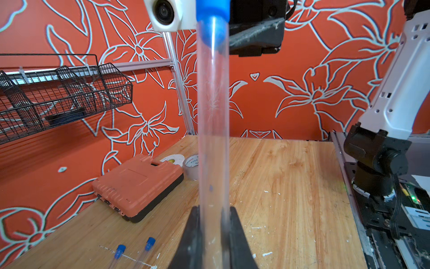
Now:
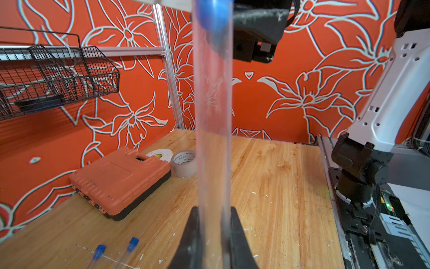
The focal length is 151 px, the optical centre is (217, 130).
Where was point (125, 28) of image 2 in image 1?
[136, 45]
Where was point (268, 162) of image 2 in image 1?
[279, 160]
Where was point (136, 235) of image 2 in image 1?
[153, 235]
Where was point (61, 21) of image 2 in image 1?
[81, 44]
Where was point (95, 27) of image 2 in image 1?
[109, 47]
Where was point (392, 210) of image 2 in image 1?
[418, 203]
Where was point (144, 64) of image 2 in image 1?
[154, 76]
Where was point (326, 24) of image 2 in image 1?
[329, 18]
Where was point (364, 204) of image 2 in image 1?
[385, 197]
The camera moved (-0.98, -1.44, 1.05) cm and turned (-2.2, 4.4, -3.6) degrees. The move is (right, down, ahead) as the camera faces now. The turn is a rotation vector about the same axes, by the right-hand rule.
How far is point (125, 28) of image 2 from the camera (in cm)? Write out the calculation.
Same point in image 1: (136, 45)
Lens distortion: small, but non-square pixels can throw off triangulation
Depth ≈ 60.8 cm
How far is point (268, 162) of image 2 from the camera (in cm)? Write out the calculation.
Same point in image 1: (279, 160)
Lens distortion: small
With the camera's turn undone = (279, 160) rotated by (2.2, -4.4, 3.6) degrees = (264, 157)
Parallax in y = 157 - 162 = -5 px, too small to triangulate
Depth ≈ 53.2 cm
